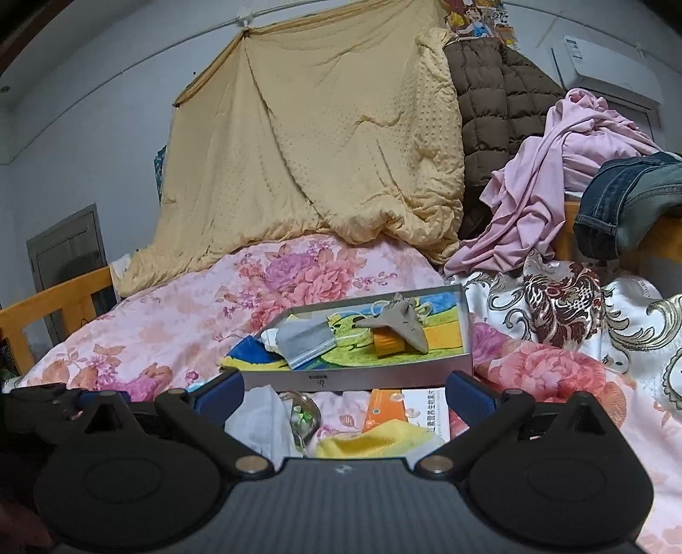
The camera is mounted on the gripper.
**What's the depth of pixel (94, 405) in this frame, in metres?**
~0.065 m

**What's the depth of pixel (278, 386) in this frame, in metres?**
~0.410 m

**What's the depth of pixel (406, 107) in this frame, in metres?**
~0.931 m

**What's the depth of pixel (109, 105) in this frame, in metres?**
~1.152 m

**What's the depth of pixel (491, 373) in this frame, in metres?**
~0.320 m

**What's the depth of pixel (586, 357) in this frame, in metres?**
~0.233 m

